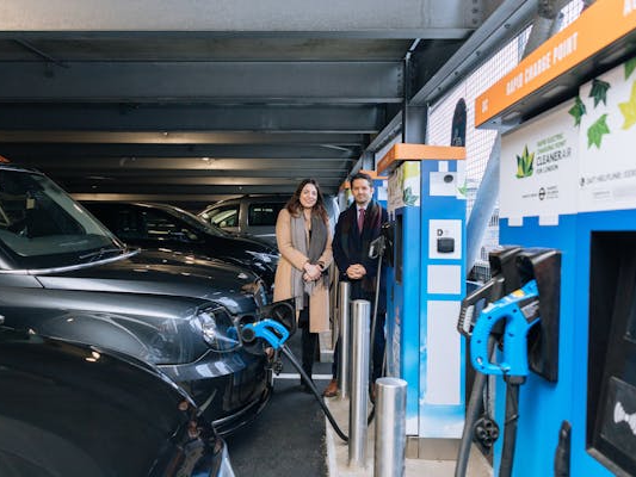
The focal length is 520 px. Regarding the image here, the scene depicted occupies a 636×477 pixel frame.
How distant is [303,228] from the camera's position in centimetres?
431

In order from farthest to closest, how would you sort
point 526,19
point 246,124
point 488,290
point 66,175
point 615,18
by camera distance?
point 66,175 > point 246,124 > point 526,19 > point 488,290 > point 615,18

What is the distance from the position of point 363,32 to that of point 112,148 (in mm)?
8124

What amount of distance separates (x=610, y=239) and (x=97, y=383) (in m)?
1.52

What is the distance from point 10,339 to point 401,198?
7.44 ft

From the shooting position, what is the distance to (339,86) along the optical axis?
5976 mm

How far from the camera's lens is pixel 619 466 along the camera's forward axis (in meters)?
1.24

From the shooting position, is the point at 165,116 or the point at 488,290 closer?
the point at 488,290

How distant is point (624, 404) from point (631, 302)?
0.24m

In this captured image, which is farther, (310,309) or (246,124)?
(246,124)

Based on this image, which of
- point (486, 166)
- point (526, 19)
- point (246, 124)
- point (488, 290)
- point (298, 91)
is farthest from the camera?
point (246, 124)

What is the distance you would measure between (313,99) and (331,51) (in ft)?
2.13

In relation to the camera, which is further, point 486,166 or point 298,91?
point 298,91

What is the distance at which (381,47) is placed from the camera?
5.43m

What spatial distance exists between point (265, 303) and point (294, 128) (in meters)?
4.33

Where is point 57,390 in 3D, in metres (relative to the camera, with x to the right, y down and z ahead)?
(-0.77, 0.45, 1.52)

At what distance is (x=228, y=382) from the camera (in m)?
2.90

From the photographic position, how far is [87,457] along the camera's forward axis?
123 cm

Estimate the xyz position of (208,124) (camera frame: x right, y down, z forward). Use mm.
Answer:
(-1666, -1729, 7880)

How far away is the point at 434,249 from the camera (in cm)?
319

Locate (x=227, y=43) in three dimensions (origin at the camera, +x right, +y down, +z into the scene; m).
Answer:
(-0.94, -2.01, 5.36)

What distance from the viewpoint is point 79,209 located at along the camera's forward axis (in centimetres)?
384

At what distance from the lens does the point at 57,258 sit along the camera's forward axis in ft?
9.83
